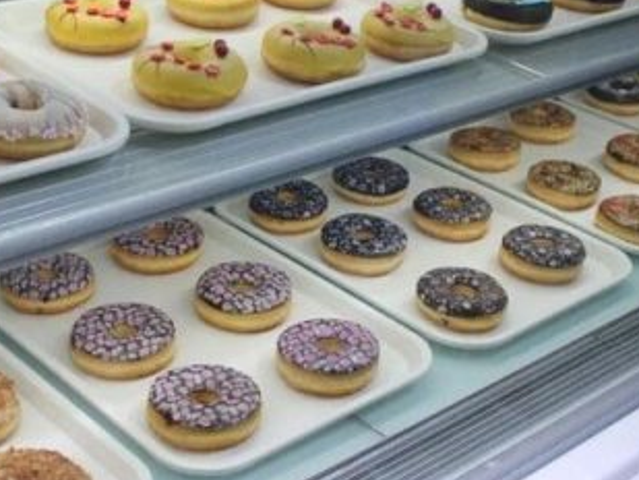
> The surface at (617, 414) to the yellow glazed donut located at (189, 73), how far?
About 46 centimeters.
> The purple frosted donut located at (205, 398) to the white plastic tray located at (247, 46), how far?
About 30 centimeters.
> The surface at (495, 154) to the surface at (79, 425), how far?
About 64 centimeters.
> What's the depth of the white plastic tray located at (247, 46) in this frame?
About 164 centimeters.
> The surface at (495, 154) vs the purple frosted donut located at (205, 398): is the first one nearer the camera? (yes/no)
No.
